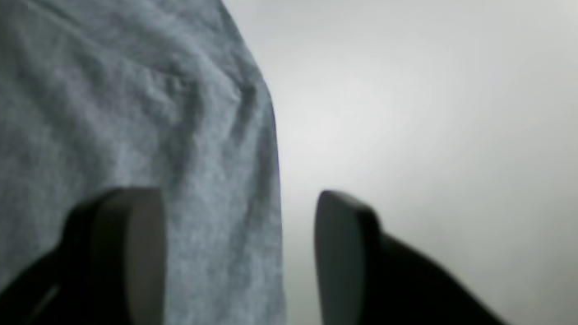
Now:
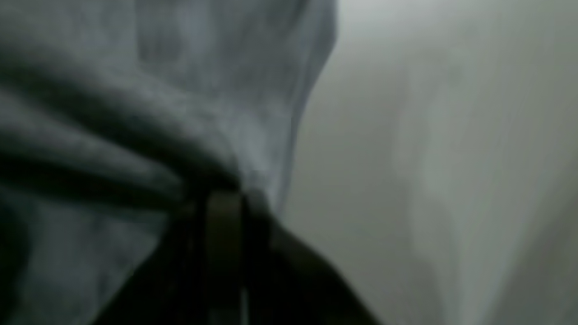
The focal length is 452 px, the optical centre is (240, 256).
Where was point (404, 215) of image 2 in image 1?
out of view
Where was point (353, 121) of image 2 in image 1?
out of view
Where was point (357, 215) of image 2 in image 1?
out of view
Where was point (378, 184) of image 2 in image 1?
out of view
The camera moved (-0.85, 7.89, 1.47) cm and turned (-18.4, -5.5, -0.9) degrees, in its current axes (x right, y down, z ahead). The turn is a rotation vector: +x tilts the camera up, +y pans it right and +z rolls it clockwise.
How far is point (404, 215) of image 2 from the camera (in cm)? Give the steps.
In image 1: out of view, so can't triangulate
Depth ≈ 27.7 cm
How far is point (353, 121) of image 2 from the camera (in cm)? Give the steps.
In image 1: out of view, so can't triangulate
Depth ≈ 24.6 cm
